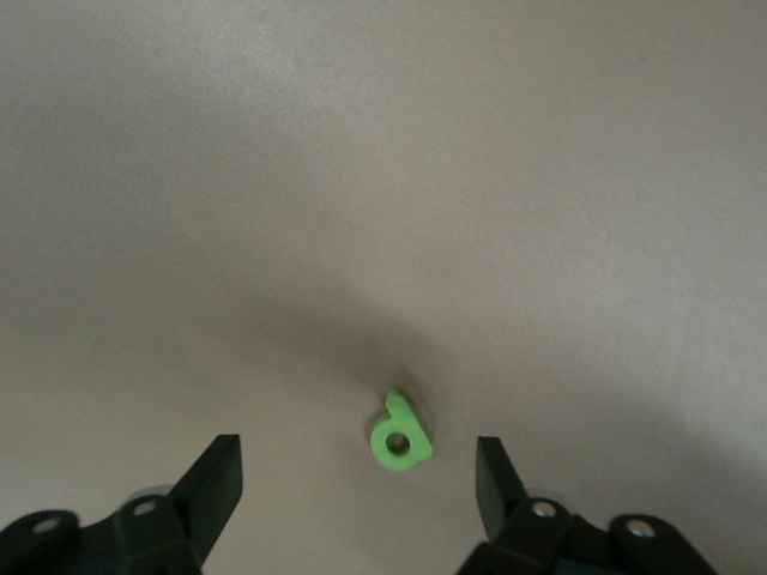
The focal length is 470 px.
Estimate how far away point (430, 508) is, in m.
0.211
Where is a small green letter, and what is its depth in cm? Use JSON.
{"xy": [400, 442], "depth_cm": 20.5}
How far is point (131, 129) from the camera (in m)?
0.191
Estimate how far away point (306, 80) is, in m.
0.183
